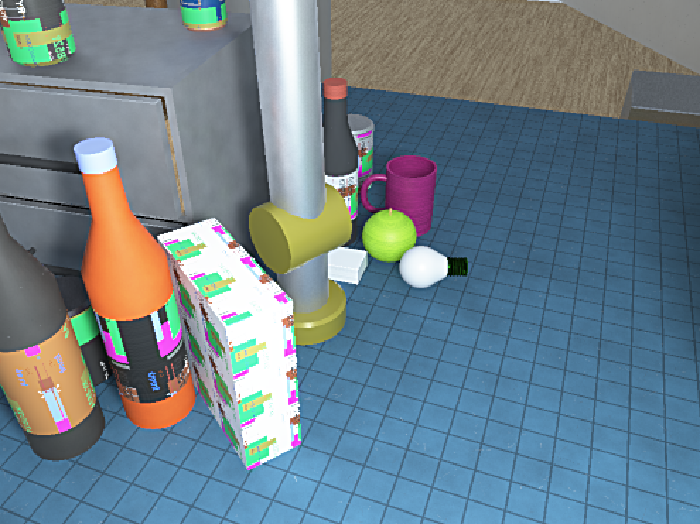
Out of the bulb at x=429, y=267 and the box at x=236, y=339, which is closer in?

the box

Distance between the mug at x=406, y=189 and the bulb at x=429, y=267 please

0.138 m

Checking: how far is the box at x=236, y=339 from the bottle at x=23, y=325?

0.180 m

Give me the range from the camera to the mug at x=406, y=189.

0.886 m

